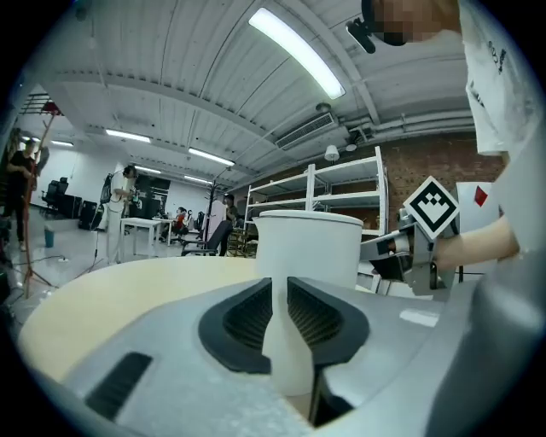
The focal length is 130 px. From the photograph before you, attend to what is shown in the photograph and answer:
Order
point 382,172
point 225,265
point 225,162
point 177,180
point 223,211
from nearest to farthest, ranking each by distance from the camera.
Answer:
1. point 225,265
2. point 382,172
3. point 223,211
4. point 225,162
5. point 177,180

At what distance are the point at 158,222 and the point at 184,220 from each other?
5.153 feet

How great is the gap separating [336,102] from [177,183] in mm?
5601

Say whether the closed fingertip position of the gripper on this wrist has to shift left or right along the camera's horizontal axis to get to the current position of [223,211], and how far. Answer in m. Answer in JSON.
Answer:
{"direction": "left", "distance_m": 1.065}

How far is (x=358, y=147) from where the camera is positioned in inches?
77.61

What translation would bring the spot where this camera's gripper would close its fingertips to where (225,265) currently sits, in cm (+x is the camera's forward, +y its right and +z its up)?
(52.6, -28.1, -20.2)

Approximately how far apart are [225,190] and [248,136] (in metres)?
3.06

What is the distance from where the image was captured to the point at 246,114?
198.9 centimetres

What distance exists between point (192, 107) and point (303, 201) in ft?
8.04

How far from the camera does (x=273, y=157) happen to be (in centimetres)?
350.9

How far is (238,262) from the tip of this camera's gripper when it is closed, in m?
0.66

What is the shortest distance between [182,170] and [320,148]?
16.165 ft

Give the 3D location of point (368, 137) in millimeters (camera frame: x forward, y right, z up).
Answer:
(1659, 1510, 1305)

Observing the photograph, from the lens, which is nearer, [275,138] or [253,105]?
[253,105]

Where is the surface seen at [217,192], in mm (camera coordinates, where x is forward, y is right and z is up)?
(5079, -2472, 1031)

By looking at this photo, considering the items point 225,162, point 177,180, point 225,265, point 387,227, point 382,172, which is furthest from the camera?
point 177,180

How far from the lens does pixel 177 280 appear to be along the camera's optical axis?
377 millimetres

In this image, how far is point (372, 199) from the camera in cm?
139.2

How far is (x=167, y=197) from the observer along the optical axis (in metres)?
4.05

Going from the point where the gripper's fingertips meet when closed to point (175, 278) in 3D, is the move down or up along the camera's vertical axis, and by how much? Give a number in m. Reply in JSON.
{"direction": "down", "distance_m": 0.179}

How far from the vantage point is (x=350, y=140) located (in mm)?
1892

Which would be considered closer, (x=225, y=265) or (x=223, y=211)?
(x=225, y=265)

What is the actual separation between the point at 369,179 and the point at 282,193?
6.806ft

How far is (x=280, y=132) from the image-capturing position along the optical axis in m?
2.45

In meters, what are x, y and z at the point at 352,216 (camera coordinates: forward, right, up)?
(1.974, 1.261, 0.011)

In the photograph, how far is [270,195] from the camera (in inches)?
146.60

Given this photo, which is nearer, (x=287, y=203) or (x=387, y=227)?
(x=387, y=227)
